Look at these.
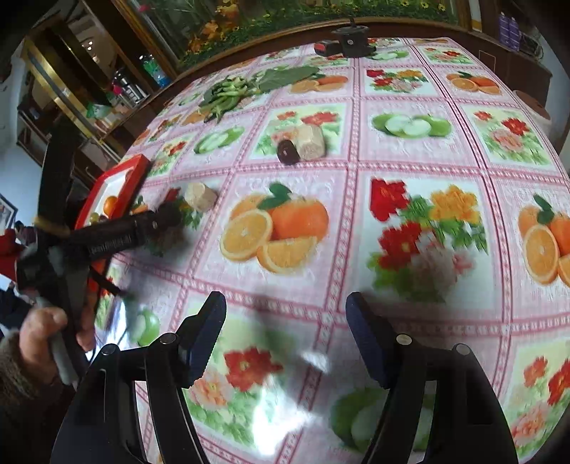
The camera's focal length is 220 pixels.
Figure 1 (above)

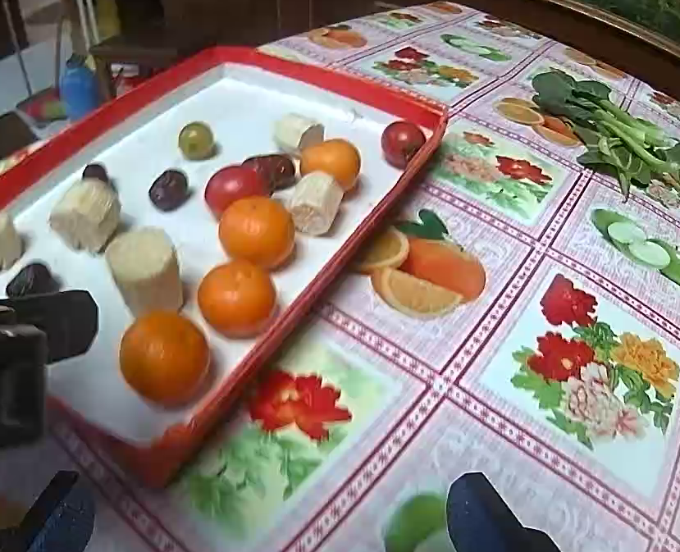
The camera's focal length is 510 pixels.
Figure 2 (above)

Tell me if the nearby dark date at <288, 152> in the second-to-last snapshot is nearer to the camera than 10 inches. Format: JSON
{"result": true}

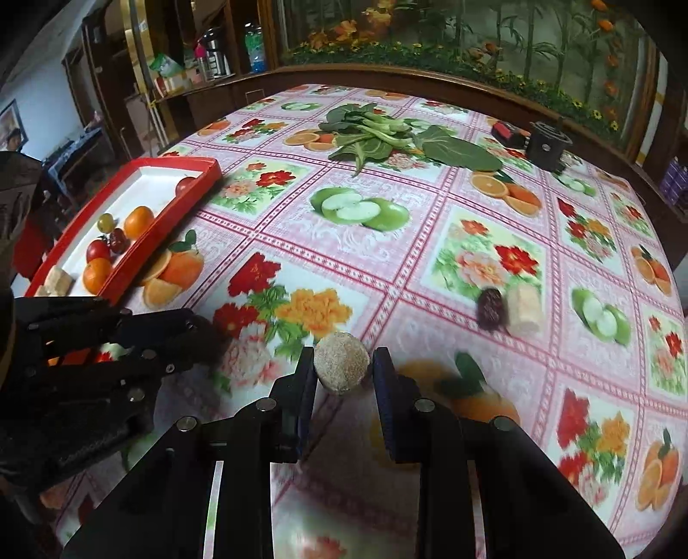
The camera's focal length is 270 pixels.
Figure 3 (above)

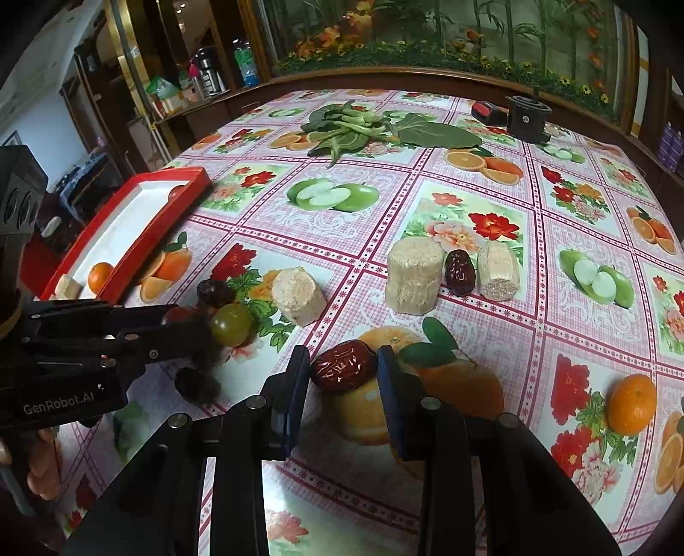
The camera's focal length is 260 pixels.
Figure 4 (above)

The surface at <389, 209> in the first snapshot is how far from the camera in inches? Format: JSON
{"result_in": 5.6}

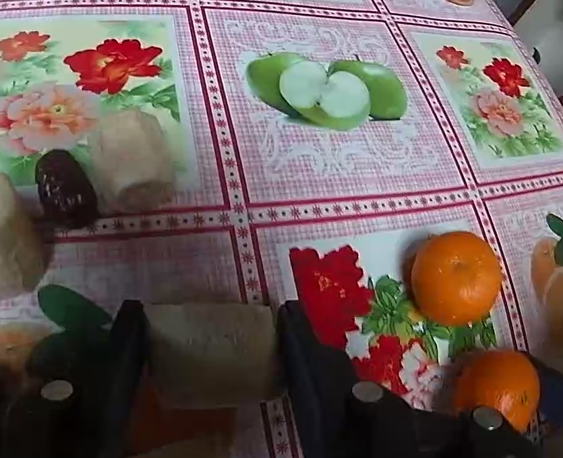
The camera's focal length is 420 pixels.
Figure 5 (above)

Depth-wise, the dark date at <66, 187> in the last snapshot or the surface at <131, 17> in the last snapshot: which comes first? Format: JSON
{"result": "dark date at <66, 187> in the last snapshot"}

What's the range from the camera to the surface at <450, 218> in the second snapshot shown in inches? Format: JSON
{"result_in": 11.5}

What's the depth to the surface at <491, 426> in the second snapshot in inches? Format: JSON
{"result_in": 7.7}

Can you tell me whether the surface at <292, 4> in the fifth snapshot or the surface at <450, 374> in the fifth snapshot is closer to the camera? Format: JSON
{"result": "surface at <450, 374> in the fifth snapshot"}

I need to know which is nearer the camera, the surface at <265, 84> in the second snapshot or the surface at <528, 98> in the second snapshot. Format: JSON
{"result": "surface at <265, 84> in the second snapshot"}

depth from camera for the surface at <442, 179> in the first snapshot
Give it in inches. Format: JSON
{"result_in": 5.3}

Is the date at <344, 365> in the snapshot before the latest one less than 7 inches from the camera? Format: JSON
{"result": true}

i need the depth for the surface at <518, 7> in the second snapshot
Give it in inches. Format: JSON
{"result_in": 43.3}

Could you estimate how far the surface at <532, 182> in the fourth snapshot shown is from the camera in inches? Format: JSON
{"result_in": 7.9}

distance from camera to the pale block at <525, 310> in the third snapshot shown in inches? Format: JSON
{"result_in": 5.0}

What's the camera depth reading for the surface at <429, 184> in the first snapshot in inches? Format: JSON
{"result_in": 5.4}

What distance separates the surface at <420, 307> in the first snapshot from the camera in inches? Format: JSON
{"result_in": 4.2}

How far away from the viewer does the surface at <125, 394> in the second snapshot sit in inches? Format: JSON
{"result_in": 7.3}

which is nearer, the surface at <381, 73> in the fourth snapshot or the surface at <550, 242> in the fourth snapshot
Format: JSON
{"result": "surface at <550, 242> in the fourth snapshot"}

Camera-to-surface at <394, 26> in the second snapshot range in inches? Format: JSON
{"result_in": 21.3}

